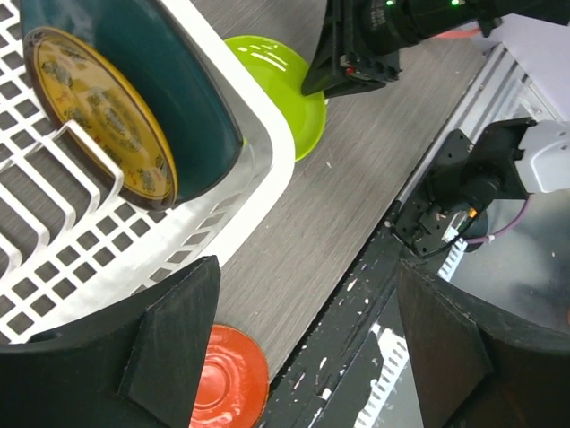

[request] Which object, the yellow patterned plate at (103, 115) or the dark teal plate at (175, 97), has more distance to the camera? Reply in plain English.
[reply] Looking at the yellow patterned plate at (103, 115) and the dark teal plate at (175, 97), the one further back is the yellow patterned plate.
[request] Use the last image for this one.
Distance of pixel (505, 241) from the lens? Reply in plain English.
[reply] Pixel (505, 241) sits 56 cm from the camera.
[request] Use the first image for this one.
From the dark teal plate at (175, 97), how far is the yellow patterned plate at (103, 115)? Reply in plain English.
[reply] Measured point to point, the dark teal plate at (175, 97) and the yellow patterned plate at (103, 115) are 9 cm apart.
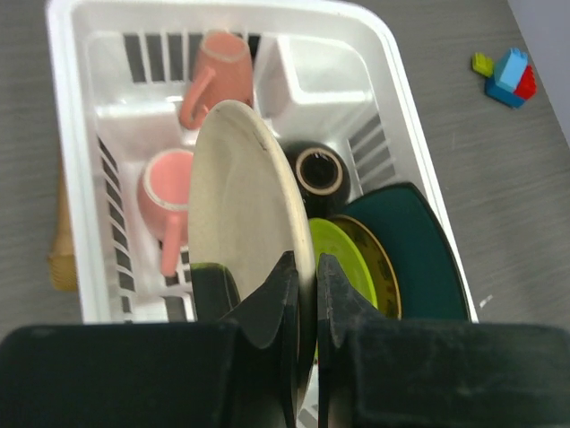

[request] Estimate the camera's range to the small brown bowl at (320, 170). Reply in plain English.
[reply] The camera's distance to the small brown bowl at (320, 170) comes out to 43 cm.
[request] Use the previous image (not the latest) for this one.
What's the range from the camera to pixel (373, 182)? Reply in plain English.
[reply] The camera's distance to pixel (373, 182) comes out to 49 cm.
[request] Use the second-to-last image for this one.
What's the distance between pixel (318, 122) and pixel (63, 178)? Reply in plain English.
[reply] The actual distance between pixel (318, 122) and pixel (63, 178) is close to 27 cm.
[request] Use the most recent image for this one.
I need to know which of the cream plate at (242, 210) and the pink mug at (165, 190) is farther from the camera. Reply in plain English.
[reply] Of the pair the cream plate at (242, 210) and the pink mug at (165, 190), the one farther out is the pink mug.
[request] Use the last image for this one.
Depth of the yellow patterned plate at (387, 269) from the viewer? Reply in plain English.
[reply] In camera coordinates, the yellow patterned plate at (387, 269) has a depth of 32 cm.
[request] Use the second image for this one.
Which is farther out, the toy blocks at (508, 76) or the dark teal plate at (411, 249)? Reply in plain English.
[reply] As for the toy blocks at (508, 76) and the dark teal plate at (411, 249), the farther away is the toy blocks.
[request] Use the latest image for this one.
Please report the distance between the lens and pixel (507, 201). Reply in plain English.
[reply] Pixel (507, 201) sits 57 cm from the camera.
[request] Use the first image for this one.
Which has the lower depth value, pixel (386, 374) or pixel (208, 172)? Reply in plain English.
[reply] Pixel (386, 374) and pixel (208, 172) differ in depth, and the closer of them is pixel (208, 172).
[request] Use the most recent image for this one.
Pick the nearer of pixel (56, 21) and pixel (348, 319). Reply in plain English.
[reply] For pixel (56, 21) versus pixel (348, 319), closer to the camera is pixel (348, 319).
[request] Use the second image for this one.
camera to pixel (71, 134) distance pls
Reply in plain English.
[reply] The camera sees pixel (71, 134) at a depth of 30 cm.
